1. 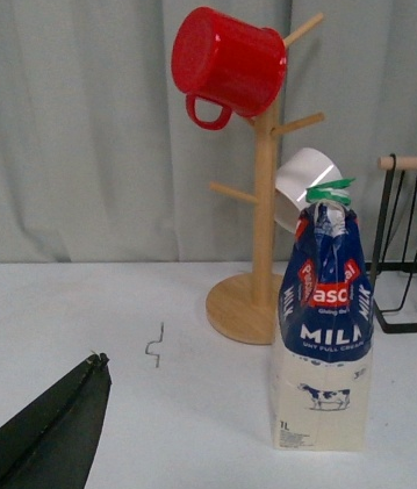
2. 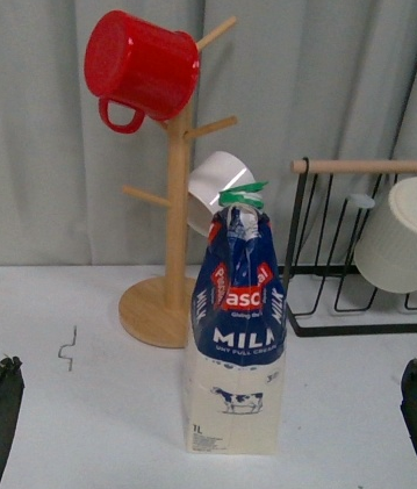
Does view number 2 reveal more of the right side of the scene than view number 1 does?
yes
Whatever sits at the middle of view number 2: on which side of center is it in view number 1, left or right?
right
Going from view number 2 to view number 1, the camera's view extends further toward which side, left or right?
left
